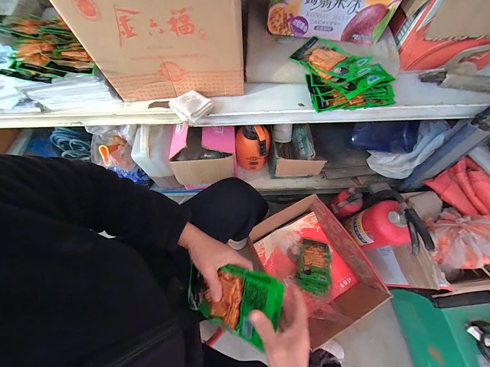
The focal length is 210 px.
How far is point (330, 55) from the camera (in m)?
0.501
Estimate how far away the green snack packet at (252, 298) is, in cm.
35.2
